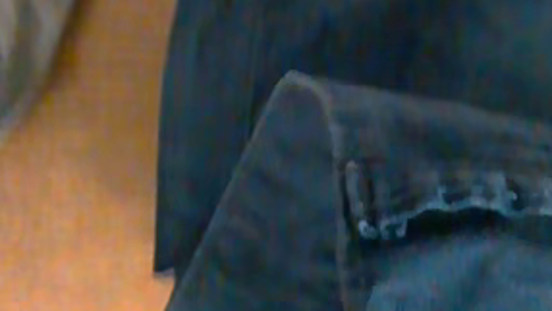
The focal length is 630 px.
The point at (298,47) is at a depth of 31.3 centimetres.
Looking through the camera, the point at (72,302) is about 31.4 centimetres away.
Looking through the camera, the point at (315,51) is about 31.3 centimetres away.
The camera depth at the point at (66,41) is 32.1 centimetres.
Measured in 3D, the distance from the point at (315,51) to the point at (49,93) is 12.7 centimetres.
As the crow flies, the point at (193,203) to the point at (66,41) is 9.9 centimetres.
